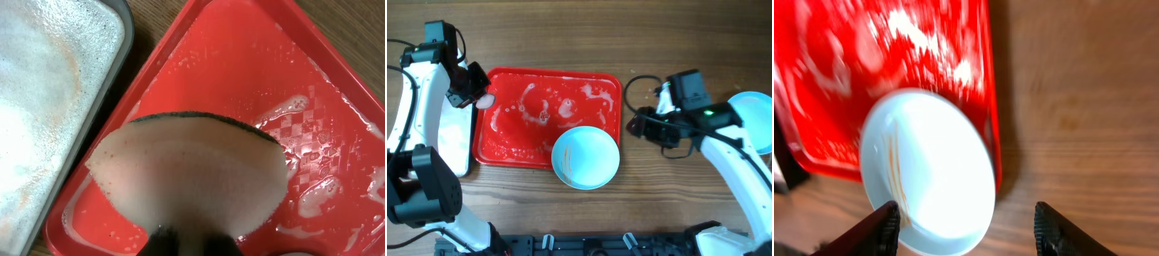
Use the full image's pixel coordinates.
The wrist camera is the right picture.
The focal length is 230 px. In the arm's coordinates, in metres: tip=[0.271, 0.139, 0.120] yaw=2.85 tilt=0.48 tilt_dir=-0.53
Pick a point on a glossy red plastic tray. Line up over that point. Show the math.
Glossy red plastic tray: at (804, 106)
Going straight down, the gripper lands at: (1033, 126)
Offset right in the image ≈ -0.355 m
Offset up in the image ≈ -0.023 m (measured in the arm's xy plane; from this camera angle, the point appears above the landing spot)
Image right, in the arm's axes = (cos(yaw), sin(yaw)) = (cos(2.85), sin(2.85)) = (-0.958, 0.287)
Image up, in the arm's axes = (-sin(yaw), cos(yaw)) = (-0.287, -0.958)
Move = offset right × image right + offset up × image up = -0.355 × (-0.958, 0.287) + (-0.023) × (-0.287, -0.958) = (0.347, -0.080) m
Goal = tip + move = (0.271, 0.139) + (0.347, -0.080) = (0.618, 0.059) m
Length of the move = √(0.347² + (-0.080)²) = 0.356 m
Lined up before the move (within 0.02 m)? 0.356 ≥ 0.02, so no
